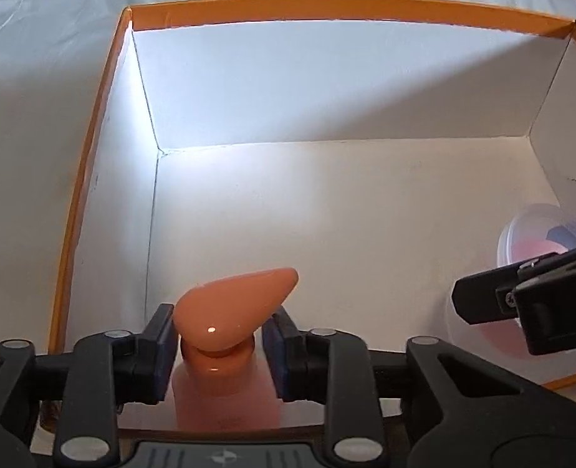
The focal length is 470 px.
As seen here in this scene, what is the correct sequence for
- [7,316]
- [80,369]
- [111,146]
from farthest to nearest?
[7,316]
[111,146]
[80,369]

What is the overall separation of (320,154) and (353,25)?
97 mm

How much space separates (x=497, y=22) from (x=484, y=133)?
10.0cm

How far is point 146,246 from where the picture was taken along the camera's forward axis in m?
0.26

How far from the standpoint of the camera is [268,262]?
0.881 ft

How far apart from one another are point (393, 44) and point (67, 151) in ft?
0.78

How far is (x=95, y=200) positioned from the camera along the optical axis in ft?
0.55

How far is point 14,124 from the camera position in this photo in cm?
32.5

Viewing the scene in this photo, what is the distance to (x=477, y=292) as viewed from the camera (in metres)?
0.16

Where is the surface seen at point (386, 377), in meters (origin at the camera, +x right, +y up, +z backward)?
(0.022, -0.031, -0.097)

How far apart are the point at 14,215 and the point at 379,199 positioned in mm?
244

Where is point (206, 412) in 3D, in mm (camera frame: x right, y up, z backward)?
(-23, -53, -130)

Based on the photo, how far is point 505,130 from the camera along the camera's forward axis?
13.05 inches

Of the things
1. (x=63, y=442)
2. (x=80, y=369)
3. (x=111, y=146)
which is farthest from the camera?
(x=111, y=146)

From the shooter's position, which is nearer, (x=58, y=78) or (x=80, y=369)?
(x=80, y=369)

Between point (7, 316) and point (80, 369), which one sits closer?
point (80, 369)

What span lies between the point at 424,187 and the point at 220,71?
155 millimetres

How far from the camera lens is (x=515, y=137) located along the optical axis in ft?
1.11

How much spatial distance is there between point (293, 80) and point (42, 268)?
0.631ft

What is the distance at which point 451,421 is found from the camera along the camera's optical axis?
0.07 m

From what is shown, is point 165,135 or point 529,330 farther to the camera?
point 165,135

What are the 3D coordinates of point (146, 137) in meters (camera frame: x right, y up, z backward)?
(-0.087, 0.060, -0.274)

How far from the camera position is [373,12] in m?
0.24
